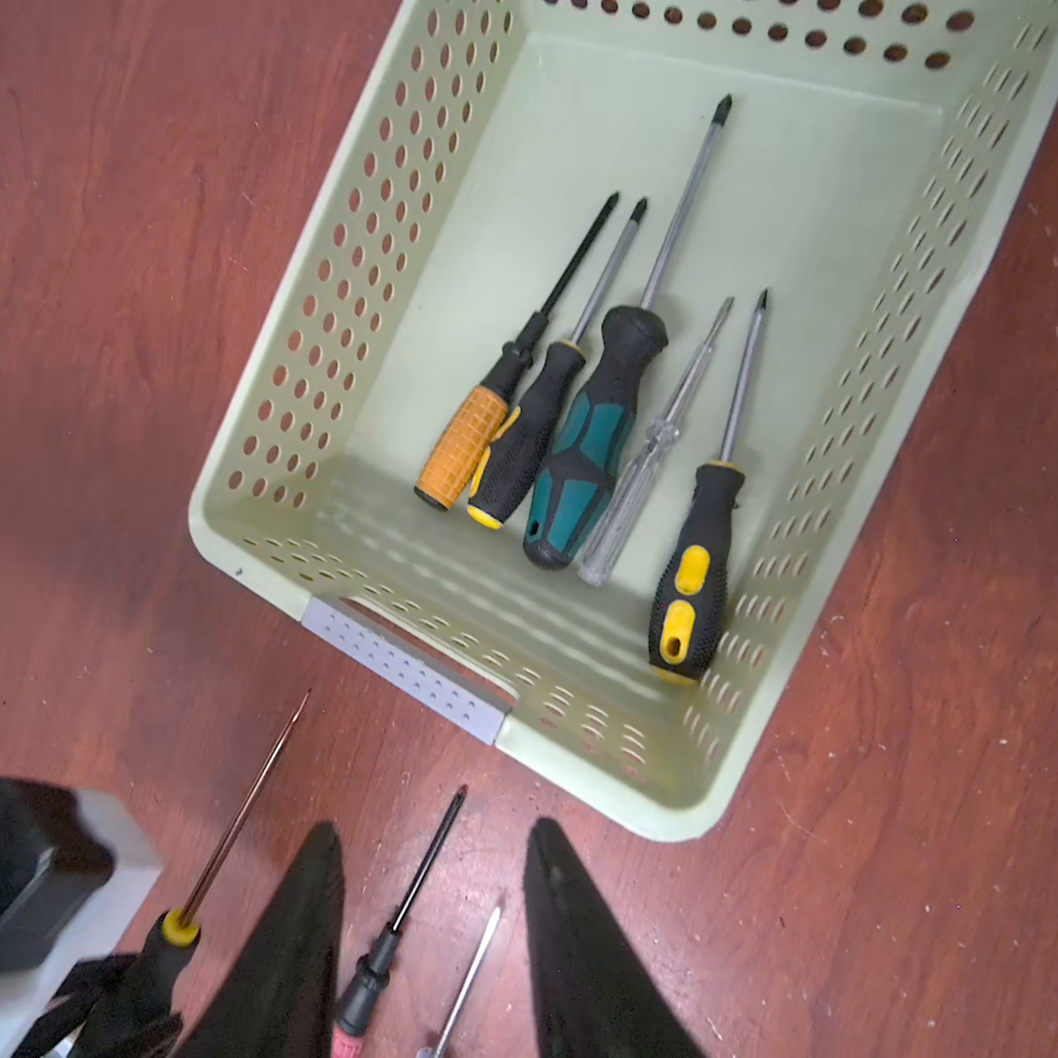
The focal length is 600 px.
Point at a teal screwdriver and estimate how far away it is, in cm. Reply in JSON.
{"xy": [582, 465], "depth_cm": 24.2}
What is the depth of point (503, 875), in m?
0.262
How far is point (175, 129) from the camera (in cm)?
37.0
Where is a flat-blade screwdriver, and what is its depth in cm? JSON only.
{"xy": [505, 475], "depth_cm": 25.9}
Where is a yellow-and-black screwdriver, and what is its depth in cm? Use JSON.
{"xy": [688, 614], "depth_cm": 22.7}
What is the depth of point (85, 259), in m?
0.380
